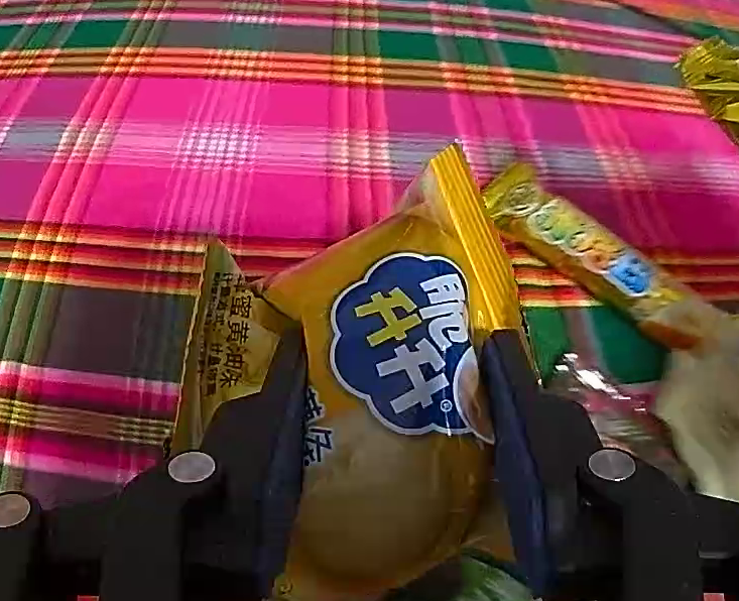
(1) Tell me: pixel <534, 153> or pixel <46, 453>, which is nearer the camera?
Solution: Pixel <46, 453>.
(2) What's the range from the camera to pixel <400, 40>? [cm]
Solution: 35.2 cm.
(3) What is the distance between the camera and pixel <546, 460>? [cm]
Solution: 8.5 cm.
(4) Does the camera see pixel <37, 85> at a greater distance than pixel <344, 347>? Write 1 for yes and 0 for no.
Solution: 1
